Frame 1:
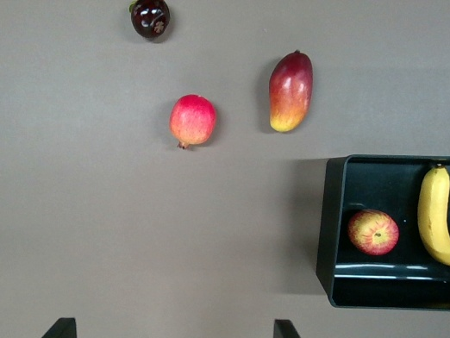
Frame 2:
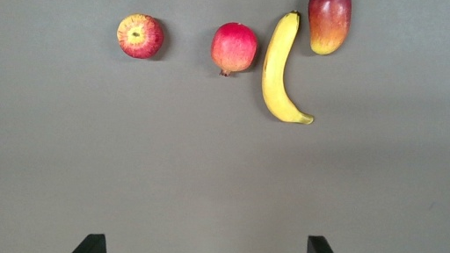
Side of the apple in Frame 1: right.
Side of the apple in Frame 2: left.
